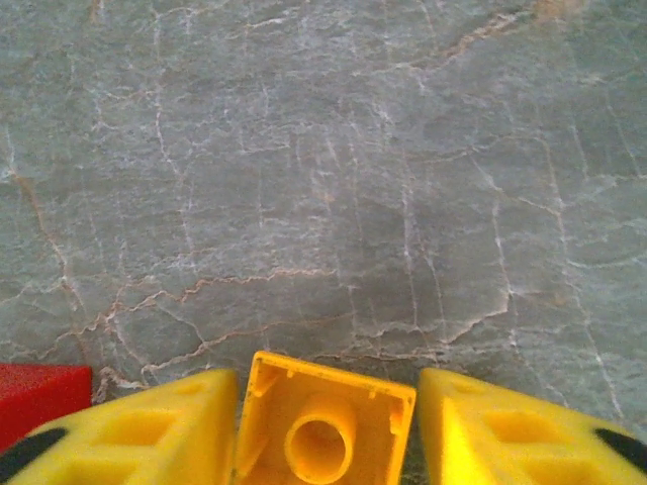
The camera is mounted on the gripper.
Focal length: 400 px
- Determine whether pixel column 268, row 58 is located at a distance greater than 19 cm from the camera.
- No
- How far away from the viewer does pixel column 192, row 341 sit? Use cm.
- That's 10.3 cm.
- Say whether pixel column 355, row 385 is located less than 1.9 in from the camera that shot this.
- No
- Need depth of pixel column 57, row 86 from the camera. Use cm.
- Depth: 11.2 cm.
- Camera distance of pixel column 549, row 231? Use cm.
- The depth is 9.2 cm.
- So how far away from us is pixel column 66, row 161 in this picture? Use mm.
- Looks like 111 mm.
